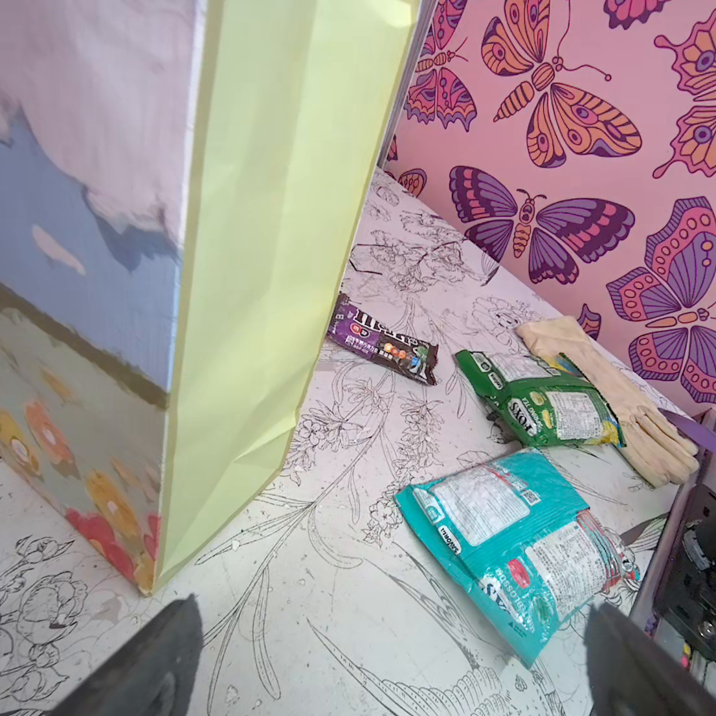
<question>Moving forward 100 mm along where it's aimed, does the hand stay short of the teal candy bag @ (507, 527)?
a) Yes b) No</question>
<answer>a) Yes</answer>
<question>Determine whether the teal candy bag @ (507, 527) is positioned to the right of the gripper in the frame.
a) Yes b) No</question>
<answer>a) Yes</answer>
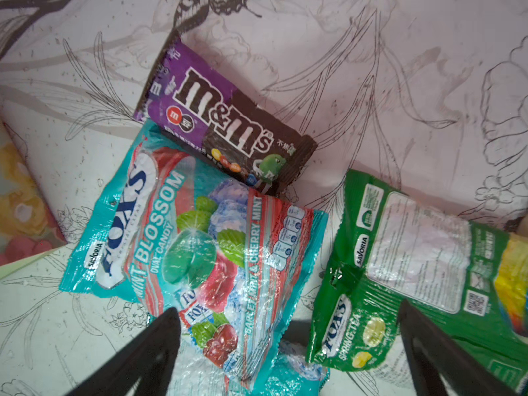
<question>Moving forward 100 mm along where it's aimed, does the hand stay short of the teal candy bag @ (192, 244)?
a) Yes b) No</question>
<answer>b) No</answer>
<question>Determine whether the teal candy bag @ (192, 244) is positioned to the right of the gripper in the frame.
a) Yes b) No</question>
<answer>b) No</answer>
